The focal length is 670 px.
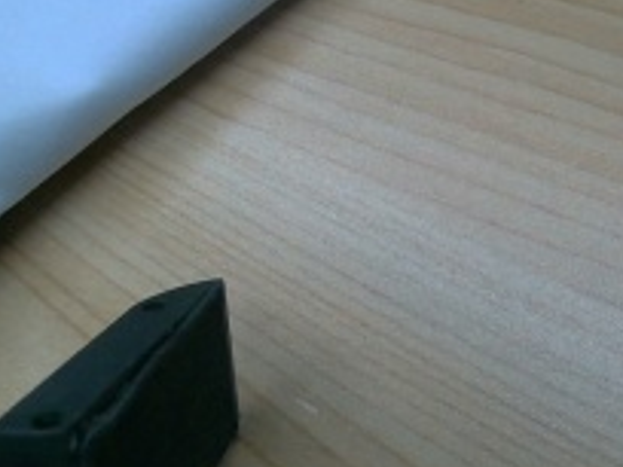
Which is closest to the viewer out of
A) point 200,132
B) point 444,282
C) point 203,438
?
point 203,438

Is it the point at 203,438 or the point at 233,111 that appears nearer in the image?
the point at 203,438

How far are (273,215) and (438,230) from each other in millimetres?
29

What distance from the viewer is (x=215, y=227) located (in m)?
0.122

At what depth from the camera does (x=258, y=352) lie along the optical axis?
0.354 ft

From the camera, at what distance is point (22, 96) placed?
0.466 ft

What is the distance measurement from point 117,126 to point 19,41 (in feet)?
0.099

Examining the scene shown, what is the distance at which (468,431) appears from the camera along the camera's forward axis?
9.4cm

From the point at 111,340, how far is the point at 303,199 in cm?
5.3

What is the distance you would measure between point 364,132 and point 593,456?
71 mm

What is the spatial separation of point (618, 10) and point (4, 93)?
12.5 centimetres

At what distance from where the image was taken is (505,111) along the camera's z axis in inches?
4.88

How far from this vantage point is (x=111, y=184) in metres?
0.131

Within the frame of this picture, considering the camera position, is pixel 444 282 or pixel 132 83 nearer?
pixel 444 282

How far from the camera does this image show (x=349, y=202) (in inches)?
4.70

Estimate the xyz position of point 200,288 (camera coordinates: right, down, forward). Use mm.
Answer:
(-13, 7, 86)

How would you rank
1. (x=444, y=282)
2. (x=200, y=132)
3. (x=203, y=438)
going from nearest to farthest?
(x=203, y=438) → (x=444, y=282) → (x=200, y=132)

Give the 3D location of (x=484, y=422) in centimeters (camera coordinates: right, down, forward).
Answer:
(2.5, 2.8, 9.4)

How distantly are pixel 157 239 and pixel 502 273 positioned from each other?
0.060 metres

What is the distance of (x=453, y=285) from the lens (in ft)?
0.351

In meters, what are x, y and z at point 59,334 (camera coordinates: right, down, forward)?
(-0.039, 0.016, 0.116)

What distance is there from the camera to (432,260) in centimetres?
11.0

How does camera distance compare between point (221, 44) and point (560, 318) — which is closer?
point (560, 318)
